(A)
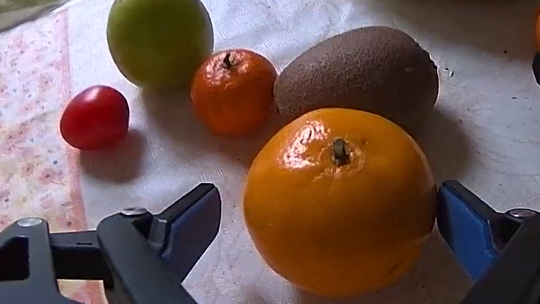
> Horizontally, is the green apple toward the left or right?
Left
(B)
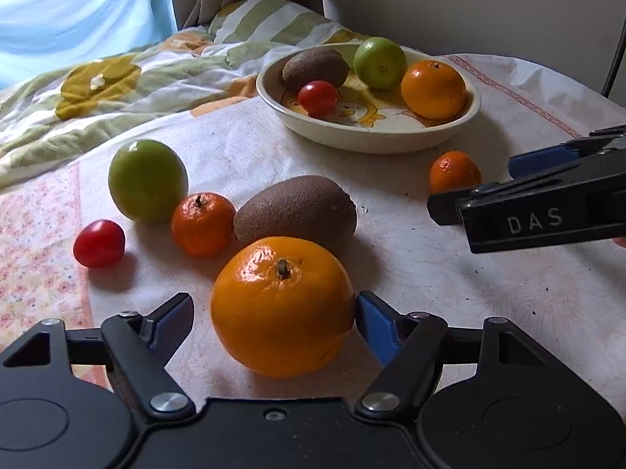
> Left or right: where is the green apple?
Left
